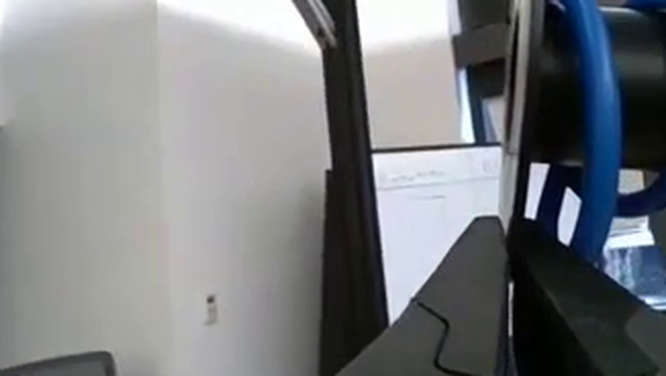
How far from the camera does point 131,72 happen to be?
2972mm

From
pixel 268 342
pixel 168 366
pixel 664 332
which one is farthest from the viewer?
pixel 268 342

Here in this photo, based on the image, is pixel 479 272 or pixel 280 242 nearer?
pixel 479 272

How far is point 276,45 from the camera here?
11.046 feet

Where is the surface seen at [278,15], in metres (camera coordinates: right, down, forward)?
(-0.267, -0.884, 3.400)

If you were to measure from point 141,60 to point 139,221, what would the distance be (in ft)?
2.242

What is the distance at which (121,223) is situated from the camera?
295.3 centimetres

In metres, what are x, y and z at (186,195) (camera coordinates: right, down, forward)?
(-0.598, 0.023, 2.931)

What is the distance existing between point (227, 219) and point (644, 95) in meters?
3.002

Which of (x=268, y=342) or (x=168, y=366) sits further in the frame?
(x=268, y=342)

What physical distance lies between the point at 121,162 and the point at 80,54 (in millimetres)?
570

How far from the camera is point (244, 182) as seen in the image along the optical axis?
10.310 feet

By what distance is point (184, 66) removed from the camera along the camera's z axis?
2.998 meters

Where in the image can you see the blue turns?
[601, 111]

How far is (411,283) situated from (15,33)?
2.234 metres

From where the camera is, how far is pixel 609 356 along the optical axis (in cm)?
6.0

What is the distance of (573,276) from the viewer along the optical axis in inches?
3.04

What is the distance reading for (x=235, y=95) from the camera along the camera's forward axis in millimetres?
3169
